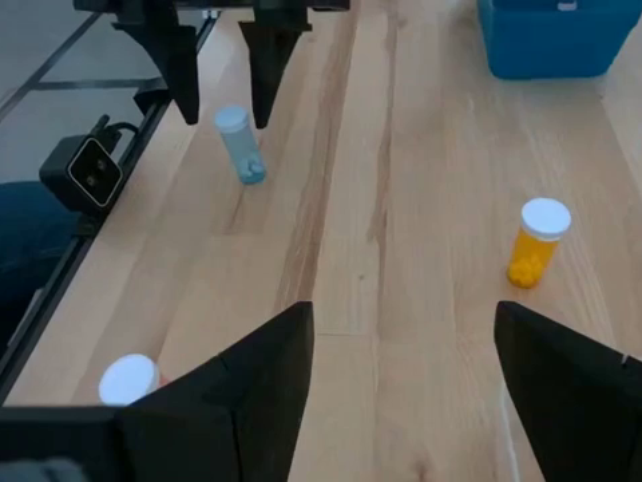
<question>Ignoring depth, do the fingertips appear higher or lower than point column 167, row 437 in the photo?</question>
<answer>higher</answer>
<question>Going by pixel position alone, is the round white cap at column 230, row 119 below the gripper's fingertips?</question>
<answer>no</answer>
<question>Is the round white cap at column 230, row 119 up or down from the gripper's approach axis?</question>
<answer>up</answer>
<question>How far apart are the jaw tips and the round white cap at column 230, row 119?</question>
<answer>10.1 inches</answer>
